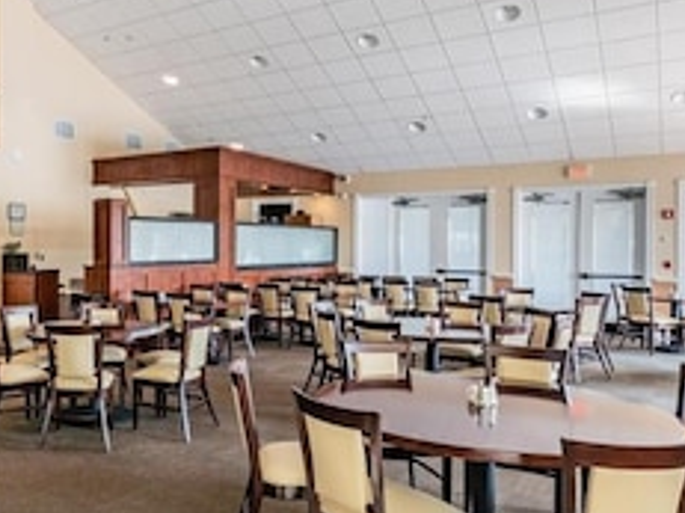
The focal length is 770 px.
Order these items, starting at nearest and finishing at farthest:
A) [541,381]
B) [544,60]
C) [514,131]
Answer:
[541,381] → [544,60] → [514,131]

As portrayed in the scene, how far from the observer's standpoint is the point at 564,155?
13.5 meters

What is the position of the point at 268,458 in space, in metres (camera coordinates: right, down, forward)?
(-0.36, 0.92, 3.53)

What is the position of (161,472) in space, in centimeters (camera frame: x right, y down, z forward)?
(-116, 136, 473)

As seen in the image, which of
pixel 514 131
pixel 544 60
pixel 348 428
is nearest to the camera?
pixel 348 428

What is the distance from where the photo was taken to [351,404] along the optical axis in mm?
3499

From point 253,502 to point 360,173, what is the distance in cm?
1198

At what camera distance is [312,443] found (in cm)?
300

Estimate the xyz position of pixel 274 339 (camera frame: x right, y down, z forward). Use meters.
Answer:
(-1.13, 1.27, 11.86)

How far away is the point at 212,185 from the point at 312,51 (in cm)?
256

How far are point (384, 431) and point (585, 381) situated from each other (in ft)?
20.9

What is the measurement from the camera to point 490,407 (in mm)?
3331

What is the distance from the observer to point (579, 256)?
14.0 meters

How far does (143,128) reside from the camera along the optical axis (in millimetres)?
13239

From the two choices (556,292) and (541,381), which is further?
(556,292)

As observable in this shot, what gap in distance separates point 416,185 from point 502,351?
10.1 meters

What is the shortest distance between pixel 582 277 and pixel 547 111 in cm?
327

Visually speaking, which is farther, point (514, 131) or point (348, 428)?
point (514, 131)

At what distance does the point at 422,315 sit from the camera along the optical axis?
8214 mm

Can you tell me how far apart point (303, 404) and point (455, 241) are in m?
12.0

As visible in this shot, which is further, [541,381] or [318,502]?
[541,381]

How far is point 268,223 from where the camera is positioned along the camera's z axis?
1406 cm

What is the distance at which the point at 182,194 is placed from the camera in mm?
14097
